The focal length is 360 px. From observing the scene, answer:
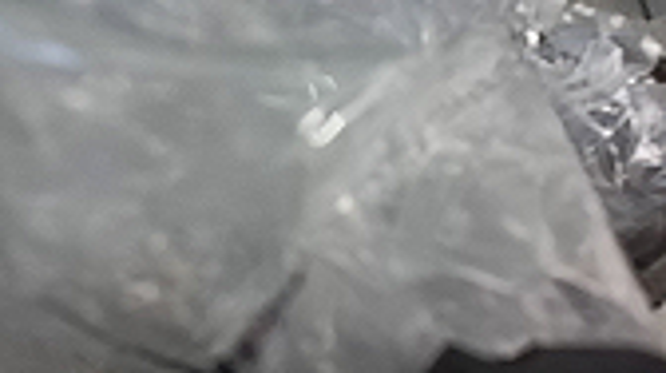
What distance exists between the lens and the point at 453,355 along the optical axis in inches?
2.69

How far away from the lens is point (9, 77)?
0.129 m

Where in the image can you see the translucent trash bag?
[426, 208]

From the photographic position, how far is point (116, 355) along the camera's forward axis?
101mm

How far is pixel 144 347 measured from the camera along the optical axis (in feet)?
0.332
